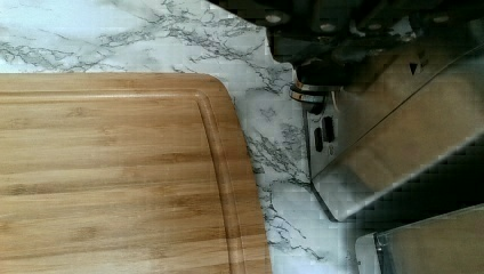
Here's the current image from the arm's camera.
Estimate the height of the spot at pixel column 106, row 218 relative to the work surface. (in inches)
0.8 inches.

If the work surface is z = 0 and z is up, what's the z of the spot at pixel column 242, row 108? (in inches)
0.0 inches.

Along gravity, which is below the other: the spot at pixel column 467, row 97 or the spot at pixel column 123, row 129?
The spot at pixel column 123, row 129.

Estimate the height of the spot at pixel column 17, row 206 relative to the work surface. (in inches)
0.8 inches.

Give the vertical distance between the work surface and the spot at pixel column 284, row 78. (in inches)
0.0 inches.

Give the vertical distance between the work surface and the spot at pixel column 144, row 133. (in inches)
0.7 inches.

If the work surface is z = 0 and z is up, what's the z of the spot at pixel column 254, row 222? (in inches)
0.7 inches.

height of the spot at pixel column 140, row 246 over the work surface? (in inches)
0.8 inches.

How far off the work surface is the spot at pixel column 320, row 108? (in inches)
2.2 inches.

